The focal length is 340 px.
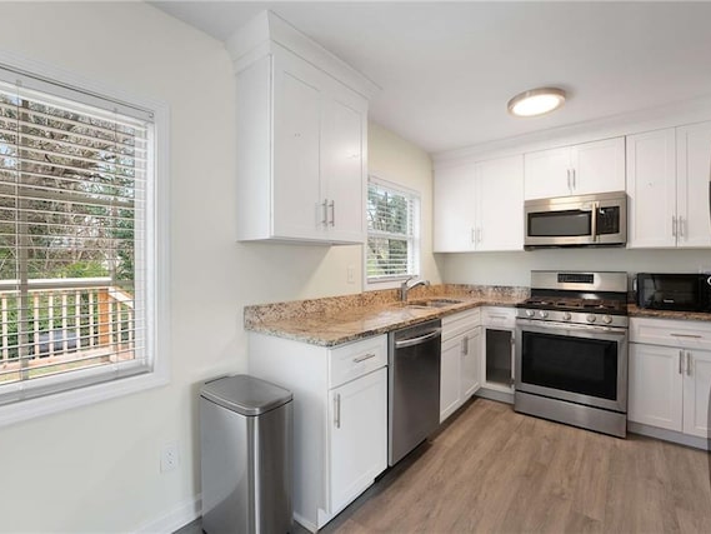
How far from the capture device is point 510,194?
3.38m

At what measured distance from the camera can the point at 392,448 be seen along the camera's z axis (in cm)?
208

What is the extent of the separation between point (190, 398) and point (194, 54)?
5.88 feet

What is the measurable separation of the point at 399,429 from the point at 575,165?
273 cm

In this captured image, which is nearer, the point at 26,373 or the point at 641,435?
the point at 26,373

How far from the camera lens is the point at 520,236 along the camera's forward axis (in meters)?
3.32

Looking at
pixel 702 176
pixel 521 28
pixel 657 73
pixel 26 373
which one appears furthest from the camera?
pixel 702 176

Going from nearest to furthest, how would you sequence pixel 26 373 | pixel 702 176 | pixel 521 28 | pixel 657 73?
1. pixel 26 373
2. pixel 521 28
3. pixel 657 73
4. pixel 702 176

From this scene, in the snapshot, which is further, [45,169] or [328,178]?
[328,178]

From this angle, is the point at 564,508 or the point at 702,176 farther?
the point at 702,176

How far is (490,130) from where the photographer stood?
3.15 metres

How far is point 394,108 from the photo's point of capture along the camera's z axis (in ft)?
8.95

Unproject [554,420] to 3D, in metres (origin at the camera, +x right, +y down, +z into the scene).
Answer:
(1.65, 1.28, 2.81)

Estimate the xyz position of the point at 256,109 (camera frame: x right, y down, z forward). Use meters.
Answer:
(-0.53, -0.85, 1.87)

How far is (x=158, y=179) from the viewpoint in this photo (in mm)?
1707

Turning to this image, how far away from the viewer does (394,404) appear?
2068mm

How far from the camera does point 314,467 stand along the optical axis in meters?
1.72

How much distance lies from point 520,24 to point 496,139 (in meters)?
1.72

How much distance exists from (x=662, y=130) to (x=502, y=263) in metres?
1.71

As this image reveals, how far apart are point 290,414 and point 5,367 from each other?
111 cm

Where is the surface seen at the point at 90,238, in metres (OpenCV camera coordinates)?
(-1.18, -0.13, 1.57)

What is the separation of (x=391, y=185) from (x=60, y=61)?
2393mm

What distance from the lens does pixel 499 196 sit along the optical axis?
136 inches
